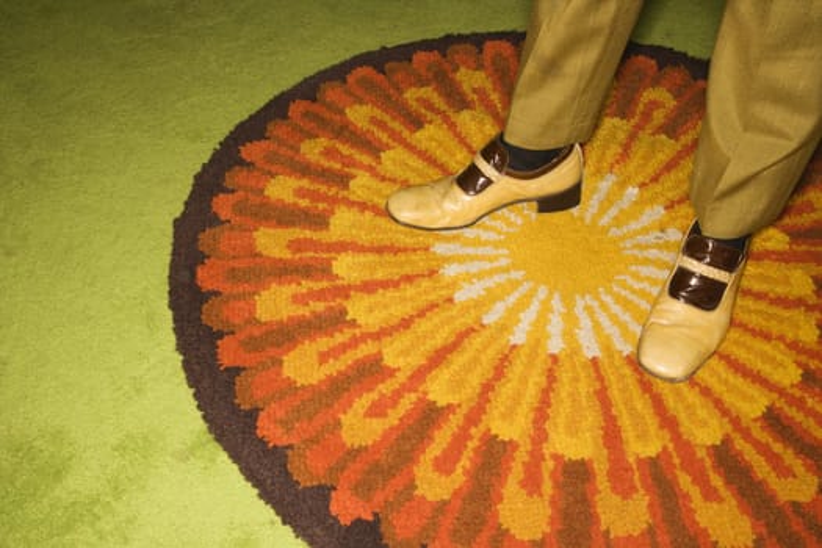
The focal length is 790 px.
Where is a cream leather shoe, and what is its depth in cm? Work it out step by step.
Location: (489, 190)
Edge pixels: (387, 210), (581, 171)
Apparent size = sqrt((581 - 387)^2 + (210 - 171)^2) = 198 px
Real size ≈ 28.0 cm
Depth = focal length * real size / apparent size = 790 * 28.0 / 198 = 111.7 cm
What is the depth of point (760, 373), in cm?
101.1
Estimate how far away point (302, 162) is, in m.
1.201
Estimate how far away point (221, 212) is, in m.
1.134
